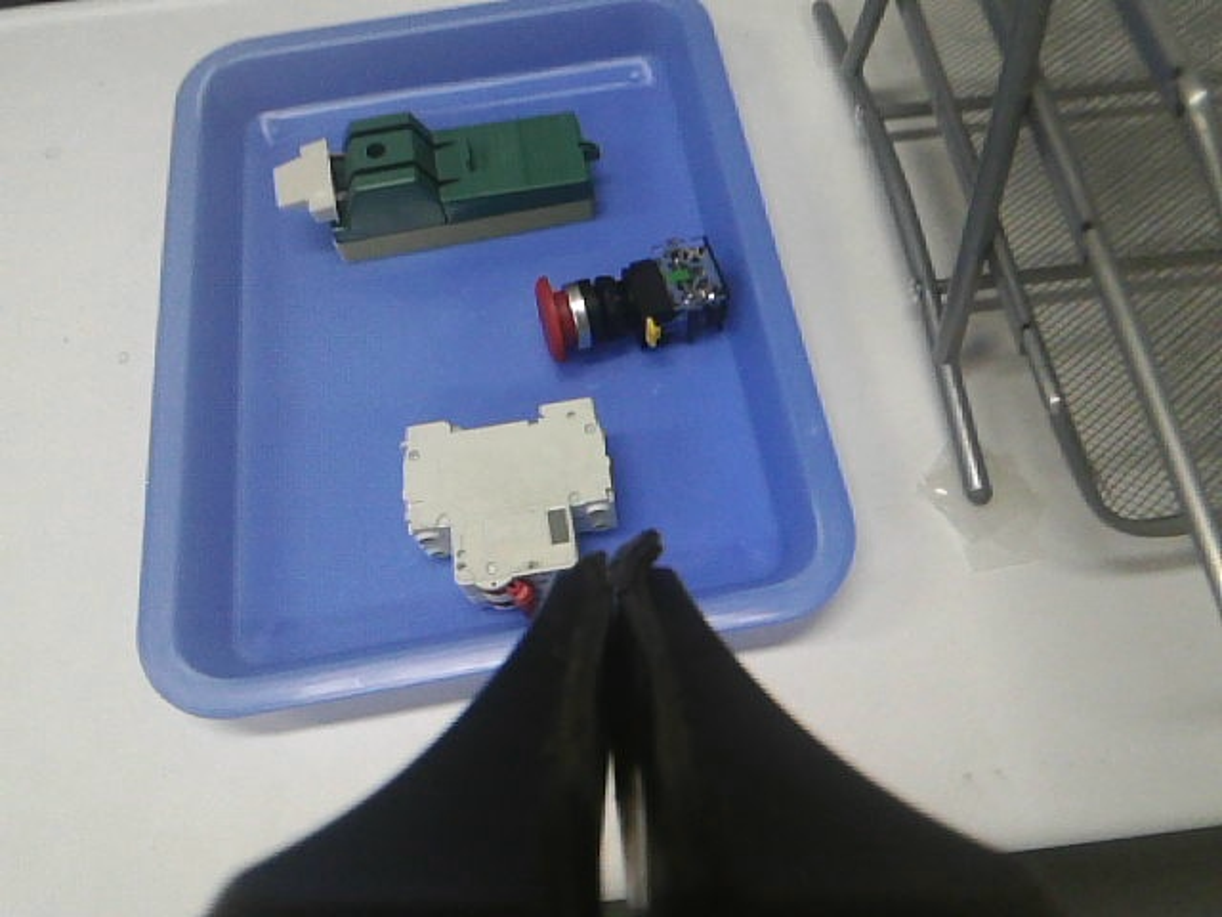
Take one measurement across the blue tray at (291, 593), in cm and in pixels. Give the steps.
Physical span ≈ 25.6 cm
Edges: (156, 393), (783, 285)
Span in pixels = √((783 - 156)² + (393 - 285)²) = 636 px
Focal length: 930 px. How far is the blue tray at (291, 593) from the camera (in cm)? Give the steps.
Distance from the camera = focal length · physical span / span in pixels = 930 · 25.6 / 636 = 37.4 cm
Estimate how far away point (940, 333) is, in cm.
37.2
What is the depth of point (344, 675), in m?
0.327
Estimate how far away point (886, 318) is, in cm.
40.9
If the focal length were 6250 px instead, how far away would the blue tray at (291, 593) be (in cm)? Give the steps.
Distance from the camera = focal length · physical span / span in pixels = 6250 · 25.6 / 636 = 251.6 cm
